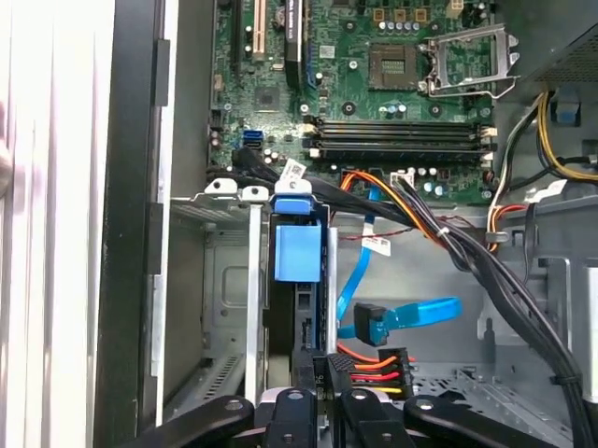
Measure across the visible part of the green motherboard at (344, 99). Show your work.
Real size ≈ 24.1 cm
Opposite edges: (213, 96), (492, 103)
Size in the image = √((492 - 213)² + (103 - 96)²) = 279 px
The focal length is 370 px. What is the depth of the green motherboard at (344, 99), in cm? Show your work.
Depth = focal length · real size / size in the image = 370 · 24.1 / 279 = 32.0 cm
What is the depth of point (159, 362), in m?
0.163
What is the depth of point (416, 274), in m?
0.330
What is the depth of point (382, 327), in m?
0.200
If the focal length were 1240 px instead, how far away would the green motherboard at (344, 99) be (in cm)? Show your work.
Depth = focal length · real size / size in the image = 1240 · 24.1 / 279 = 107.1 cm
